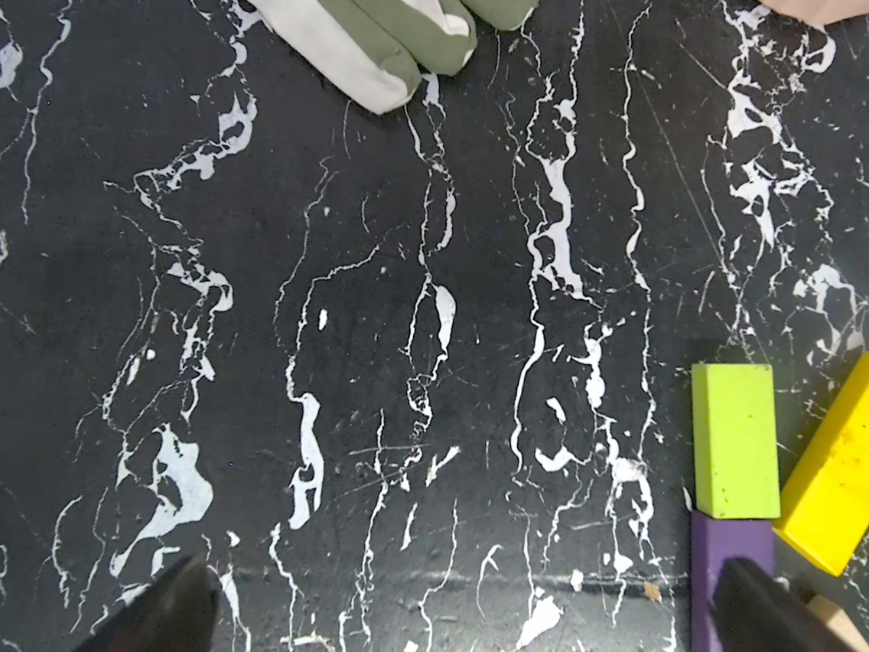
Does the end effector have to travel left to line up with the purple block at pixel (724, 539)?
no
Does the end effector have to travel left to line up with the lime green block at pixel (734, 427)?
no
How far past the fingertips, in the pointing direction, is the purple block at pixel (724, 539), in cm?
8.6 cm
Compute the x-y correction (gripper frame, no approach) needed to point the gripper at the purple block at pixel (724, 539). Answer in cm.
10.5 cm right, then 9.3 cm down
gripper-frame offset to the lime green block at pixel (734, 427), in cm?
11.2 cm right, then 5.7 cm down, then 11.1 cm forward
